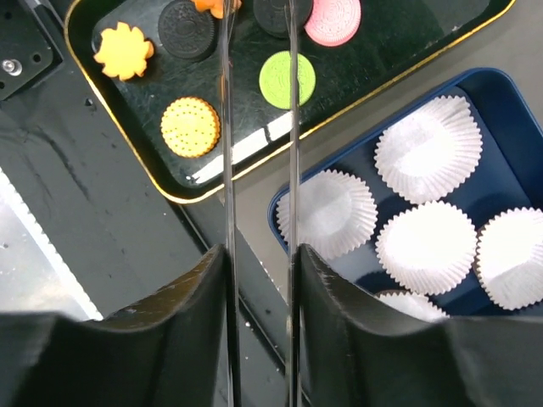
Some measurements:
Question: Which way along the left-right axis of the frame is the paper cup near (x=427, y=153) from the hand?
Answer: right

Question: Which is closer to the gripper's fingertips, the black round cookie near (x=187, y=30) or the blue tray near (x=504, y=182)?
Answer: black round cookie

